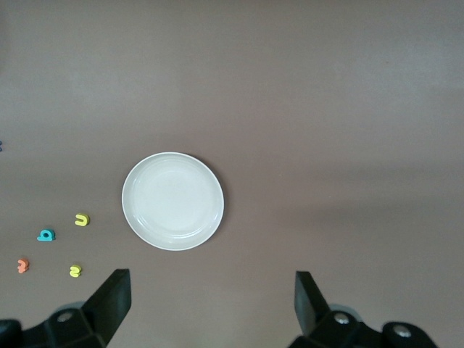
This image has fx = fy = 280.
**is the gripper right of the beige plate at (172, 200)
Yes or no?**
yes

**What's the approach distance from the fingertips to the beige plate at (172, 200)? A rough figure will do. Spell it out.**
forty centimetres

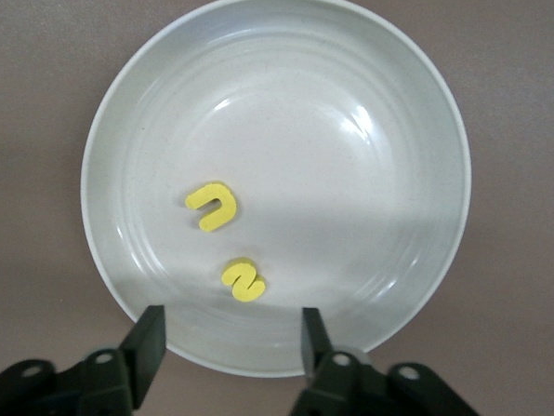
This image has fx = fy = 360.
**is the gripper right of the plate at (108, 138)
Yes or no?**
yes

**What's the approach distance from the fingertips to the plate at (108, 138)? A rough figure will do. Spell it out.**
two centimetres

